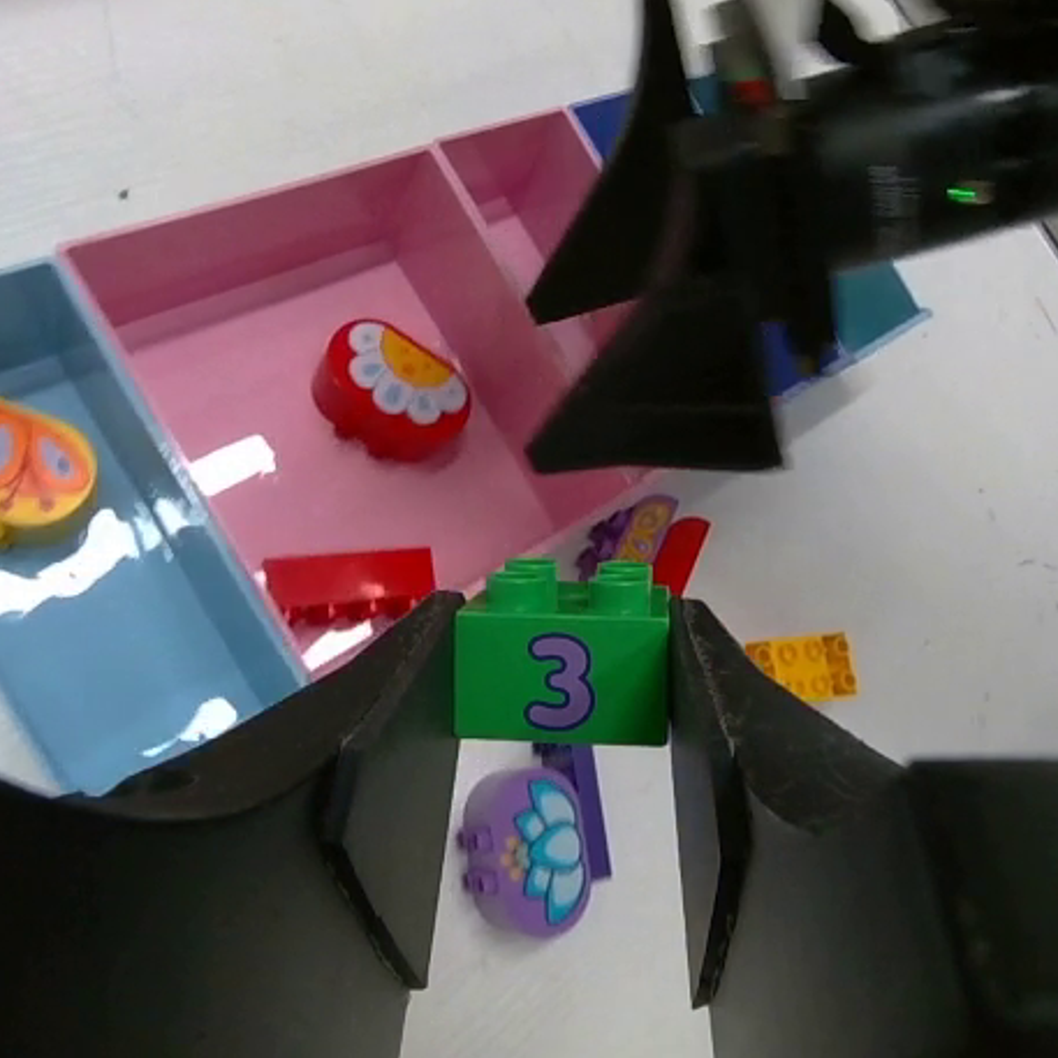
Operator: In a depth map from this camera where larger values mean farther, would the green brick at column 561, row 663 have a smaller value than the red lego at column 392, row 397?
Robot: yes
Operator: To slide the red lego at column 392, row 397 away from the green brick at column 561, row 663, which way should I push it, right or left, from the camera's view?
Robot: left
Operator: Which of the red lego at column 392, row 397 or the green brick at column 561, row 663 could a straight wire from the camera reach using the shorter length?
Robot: the green brick
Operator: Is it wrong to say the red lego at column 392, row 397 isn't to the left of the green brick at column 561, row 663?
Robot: yes
